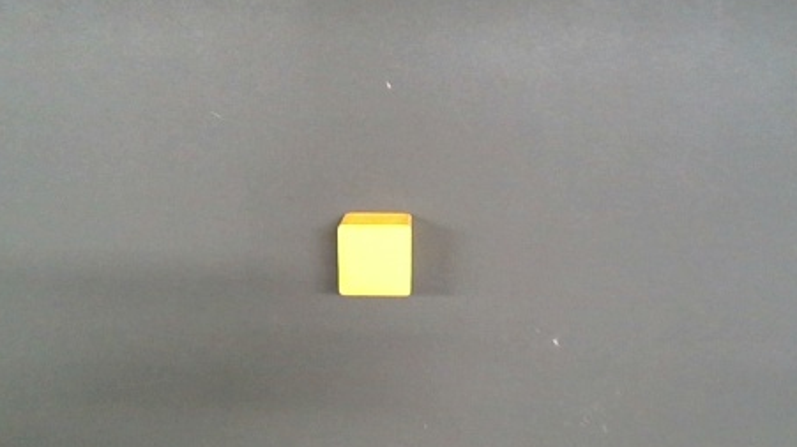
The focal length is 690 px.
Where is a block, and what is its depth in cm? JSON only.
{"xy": [377, 241], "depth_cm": 46.6}
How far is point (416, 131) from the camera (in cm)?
50.8
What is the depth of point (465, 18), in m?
0.488
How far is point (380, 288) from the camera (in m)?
0.475
